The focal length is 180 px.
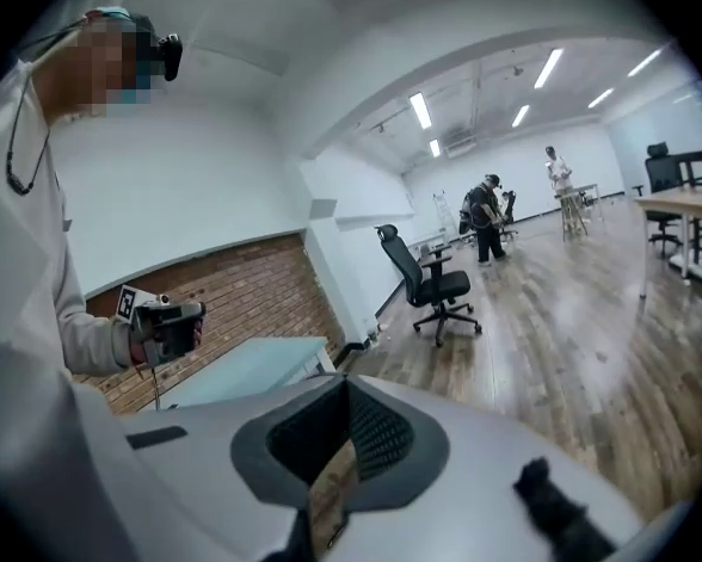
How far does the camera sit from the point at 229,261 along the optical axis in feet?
4.020

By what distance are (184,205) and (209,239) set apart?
0.304 m

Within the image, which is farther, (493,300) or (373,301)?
(373,301)

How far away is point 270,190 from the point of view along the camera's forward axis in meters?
1.520

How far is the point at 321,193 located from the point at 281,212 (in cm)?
47.9

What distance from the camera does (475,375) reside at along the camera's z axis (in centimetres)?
103.4

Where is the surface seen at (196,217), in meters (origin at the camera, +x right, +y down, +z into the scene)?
(-1.045, -0.441, 0.958)

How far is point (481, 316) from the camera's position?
5.359 feet

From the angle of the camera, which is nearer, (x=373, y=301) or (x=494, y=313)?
(x=494, y=313)

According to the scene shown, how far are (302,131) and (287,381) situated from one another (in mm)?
2173

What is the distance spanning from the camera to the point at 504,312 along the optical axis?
1524mm

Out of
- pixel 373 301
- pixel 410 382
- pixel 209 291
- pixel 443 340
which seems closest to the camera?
pixel 209 291

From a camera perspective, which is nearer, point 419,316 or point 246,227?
point 246,227

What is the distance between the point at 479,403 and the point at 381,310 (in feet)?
6.923

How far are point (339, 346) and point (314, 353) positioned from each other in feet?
4.530

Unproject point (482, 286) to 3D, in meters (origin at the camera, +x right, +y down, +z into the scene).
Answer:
(1.855, 0.073, 2.234)

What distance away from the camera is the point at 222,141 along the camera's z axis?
1.176m

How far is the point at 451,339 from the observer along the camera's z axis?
5.024 feet

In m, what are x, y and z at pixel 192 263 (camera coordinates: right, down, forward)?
(-1.091, -0.132, 0.997)

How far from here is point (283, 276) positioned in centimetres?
160.7

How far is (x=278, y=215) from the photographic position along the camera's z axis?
1.540 metres

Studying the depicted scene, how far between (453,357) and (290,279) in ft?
5.231

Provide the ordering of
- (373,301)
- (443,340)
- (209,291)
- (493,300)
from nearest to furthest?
(209,291) < (443,340) < (493,300) < (373,301)
